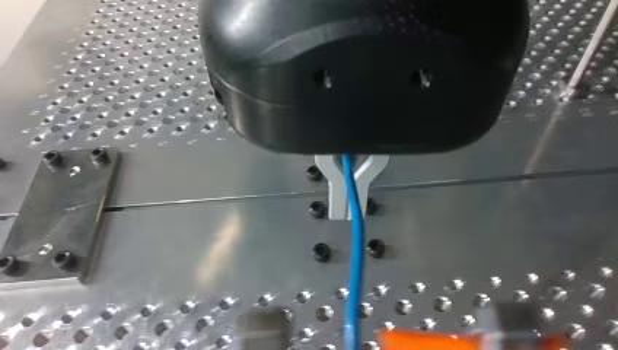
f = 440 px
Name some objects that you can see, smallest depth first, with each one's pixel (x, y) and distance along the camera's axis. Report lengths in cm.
black bolt: [9, 266], 23.6 cm
black bolt: [66, 260], 24.0 cm
metal plate: [181, 274], 24.2 cm
black bolt: [375, 248], 24.7 cm
black bolt: [321, 251], 24.7 cm
metal plate: [53, 238], 25.4 cm
black bolt: [372, 207], 26.4 cm
black bolt: [318, 209], 26.6 cm
black bolt: [314, 174], 28.3 cm
black bolt: [54, 159], 28.9 cm
black bolt: [99, 155], 28.9 cm
thin metal rod: [573, 83], 32.5 cm
metal plate: [128, 76], 36.5 cm

